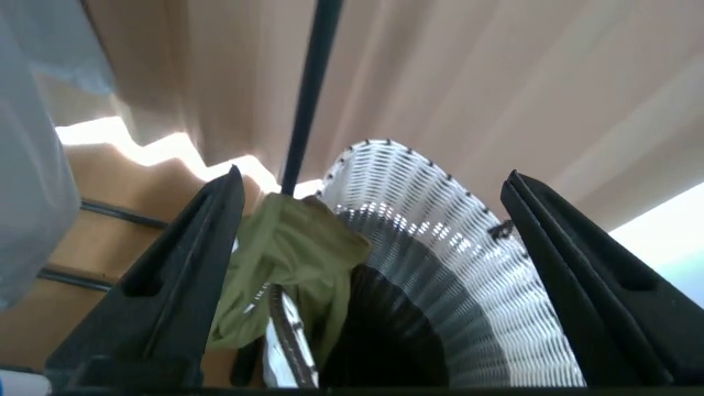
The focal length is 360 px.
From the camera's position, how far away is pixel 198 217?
0.113m

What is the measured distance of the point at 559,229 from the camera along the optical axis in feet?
0.380

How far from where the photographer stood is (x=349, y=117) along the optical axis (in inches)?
20.38

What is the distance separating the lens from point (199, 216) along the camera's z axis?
11.3 cm
